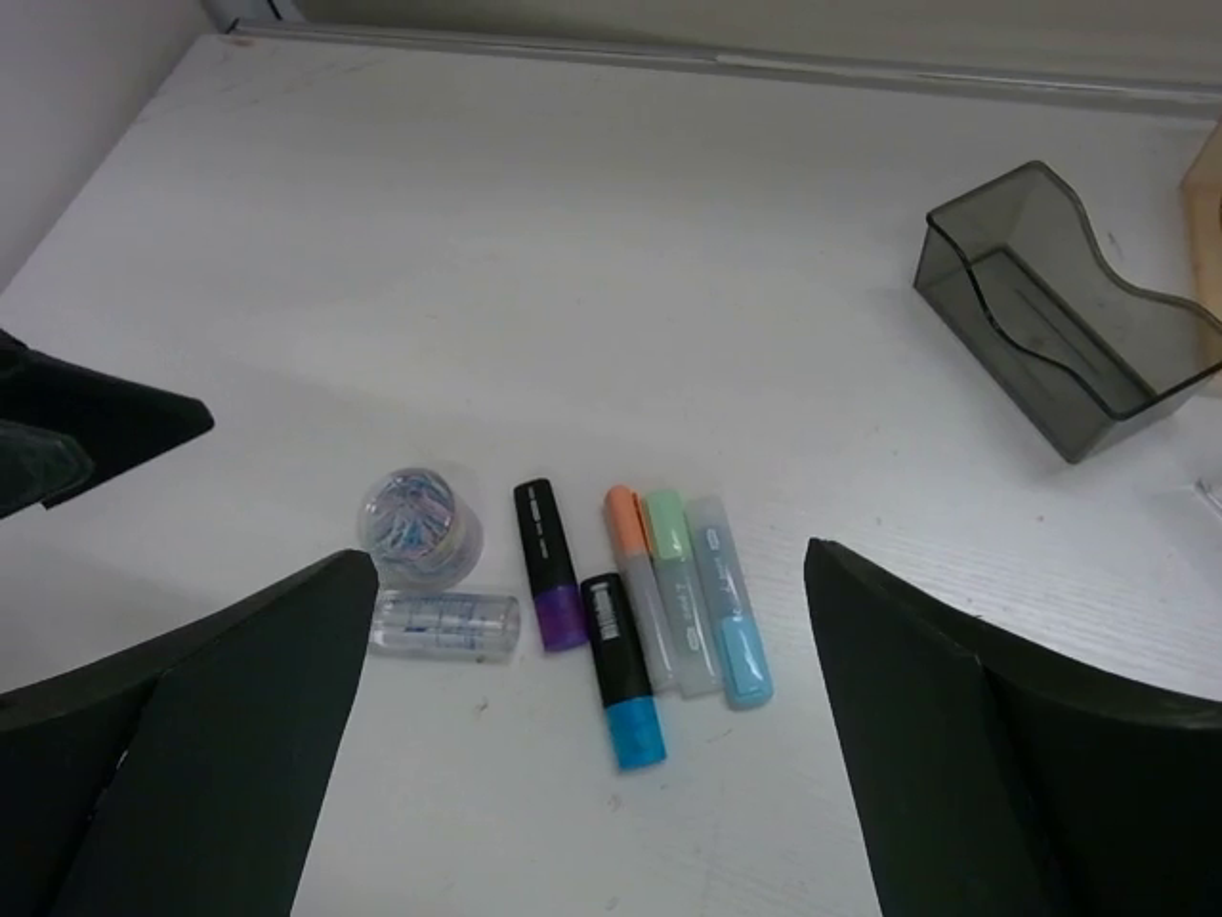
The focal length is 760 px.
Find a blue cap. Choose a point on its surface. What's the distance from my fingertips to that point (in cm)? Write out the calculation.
Where the fingertips would meet: pixel (588, 561), depth ≈ 14.9 cm
Blue cap: pixel (634, 725), depth ≈ 38.7 cm
Forward = object depth − fingertip depth = 38.7 − 14.9 = 23.8 cm
Right of the fingertips ≈ 1.5 cm
Down from the fingertips ≈ 11.5 cm
Straight-line distance = √(forward² + right² + down²) = √(23.8² + 1.5² + 11.5²) = 26.5 cm
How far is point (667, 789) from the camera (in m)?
0.388
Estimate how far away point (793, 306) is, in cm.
50.0
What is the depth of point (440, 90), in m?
0.659
